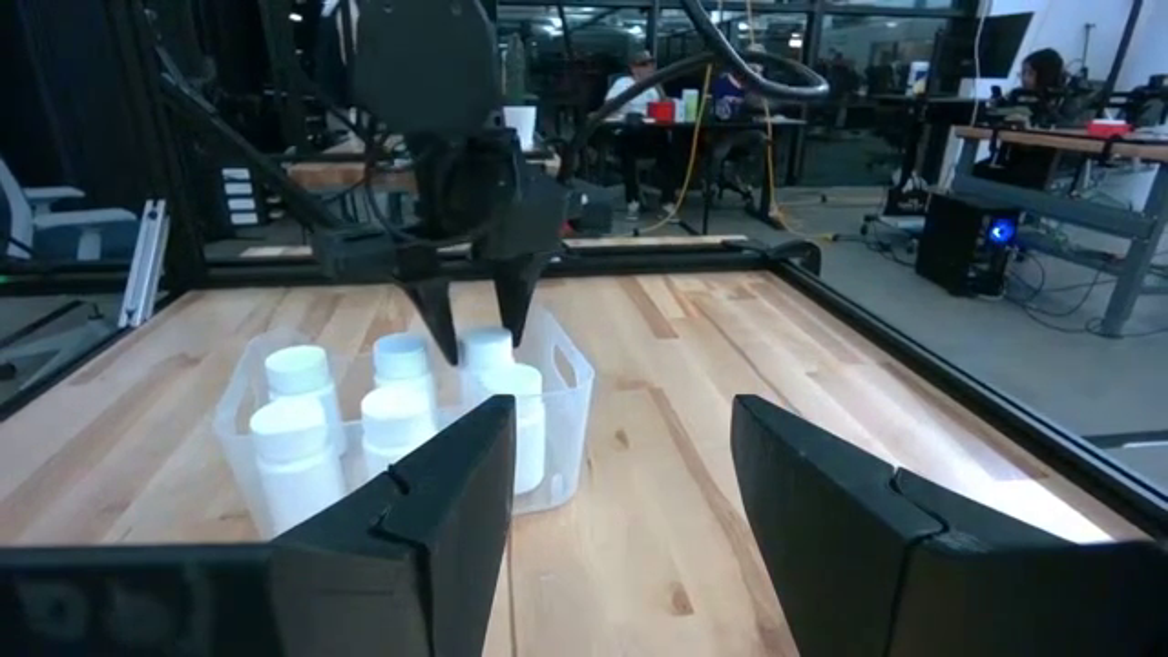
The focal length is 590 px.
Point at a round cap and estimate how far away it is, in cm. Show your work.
Position in the image: (298, 373)
Edges: (293, 346), (302, 393)
Apparent size = √((302 − 293)² + (393 − 346)²) = 48 px
Real size ≈ 2.6 cm
Distance from the camera = focal length × real size / apparent size = 590 × 2.6 / 48 = 32.0 cm
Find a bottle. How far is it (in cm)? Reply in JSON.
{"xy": [298, 464], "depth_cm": 28.3}
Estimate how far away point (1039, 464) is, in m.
0.397
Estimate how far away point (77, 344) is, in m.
0.561
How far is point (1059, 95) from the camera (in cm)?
299.8
